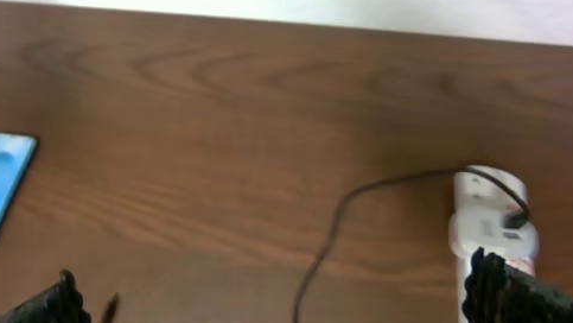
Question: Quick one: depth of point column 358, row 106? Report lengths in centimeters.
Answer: Looks like 50.5 centimeters.

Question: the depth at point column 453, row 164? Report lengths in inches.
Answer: Somewhere near 18.3 inches.

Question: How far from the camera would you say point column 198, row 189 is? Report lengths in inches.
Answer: I'd say 18.4 inches.

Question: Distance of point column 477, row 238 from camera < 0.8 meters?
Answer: yes

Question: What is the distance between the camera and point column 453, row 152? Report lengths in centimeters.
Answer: The camera is 47.1 centimeters from point column 453, row 152.

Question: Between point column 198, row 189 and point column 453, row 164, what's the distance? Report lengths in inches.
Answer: Straight line: 12.1 inches.

